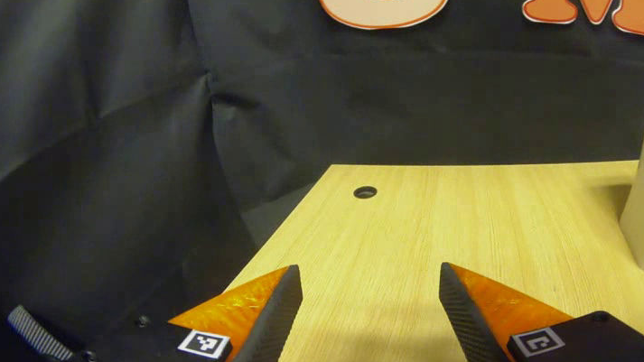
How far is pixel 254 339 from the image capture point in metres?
0.085

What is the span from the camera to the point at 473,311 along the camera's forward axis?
0.298 feet

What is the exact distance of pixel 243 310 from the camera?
0.102m

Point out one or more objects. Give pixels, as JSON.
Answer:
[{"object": "wooden table", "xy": [424, 230]}]

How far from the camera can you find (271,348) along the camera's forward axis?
9.5 centimetres

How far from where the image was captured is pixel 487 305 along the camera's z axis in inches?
3.62

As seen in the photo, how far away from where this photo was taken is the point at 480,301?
9.6 centimetres

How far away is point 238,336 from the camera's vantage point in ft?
0.283
